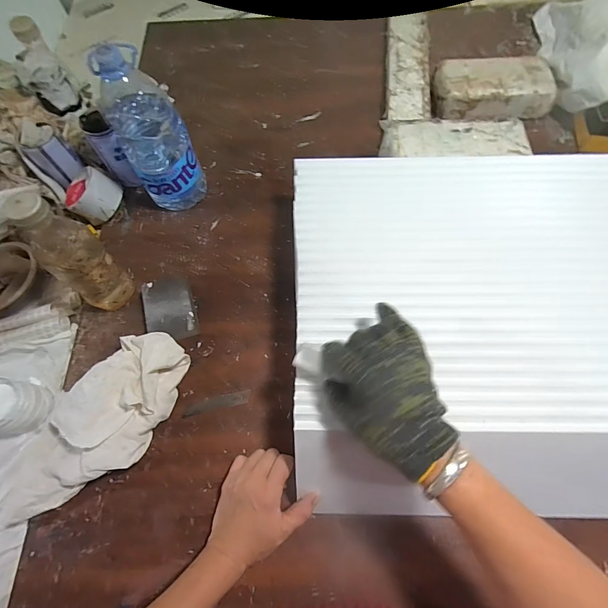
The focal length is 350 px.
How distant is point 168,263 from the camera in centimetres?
61.2

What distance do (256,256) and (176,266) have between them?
13.8 centimetres

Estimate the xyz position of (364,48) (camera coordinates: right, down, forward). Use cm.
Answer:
(14.4, -61.1, 84.2)

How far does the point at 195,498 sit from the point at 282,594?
0.508 feet

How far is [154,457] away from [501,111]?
0.866m

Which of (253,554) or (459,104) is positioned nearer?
(253,554)

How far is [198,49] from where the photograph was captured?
86.1 centimetres

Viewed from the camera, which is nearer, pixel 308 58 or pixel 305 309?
pixel 305 309

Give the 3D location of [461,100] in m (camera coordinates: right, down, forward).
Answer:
(0.305, -0.393, 0.680)

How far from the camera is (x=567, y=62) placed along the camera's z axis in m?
0.668

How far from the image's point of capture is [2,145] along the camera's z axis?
67.1 cm

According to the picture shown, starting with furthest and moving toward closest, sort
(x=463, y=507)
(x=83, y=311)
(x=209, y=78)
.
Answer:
(x=209, y=78) > (x=83, y=311) > (x=463, y=507)

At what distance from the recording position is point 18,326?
58.0 cm

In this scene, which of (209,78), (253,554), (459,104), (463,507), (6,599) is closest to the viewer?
(463,507)

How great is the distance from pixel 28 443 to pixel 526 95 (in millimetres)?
1047

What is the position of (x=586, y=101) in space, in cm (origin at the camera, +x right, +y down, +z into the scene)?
(51.1, -36.7, 63.7)

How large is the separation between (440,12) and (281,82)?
1.508ft

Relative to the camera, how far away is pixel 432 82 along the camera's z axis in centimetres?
74.0

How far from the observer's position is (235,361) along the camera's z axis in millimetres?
536

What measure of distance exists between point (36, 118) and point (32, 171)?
0.311 ft

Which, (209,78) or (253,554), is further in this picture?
(209,78)

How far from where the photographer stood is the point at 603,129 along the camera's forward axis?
0.634m

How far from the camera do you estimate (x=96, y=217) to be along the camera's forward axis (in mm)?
641
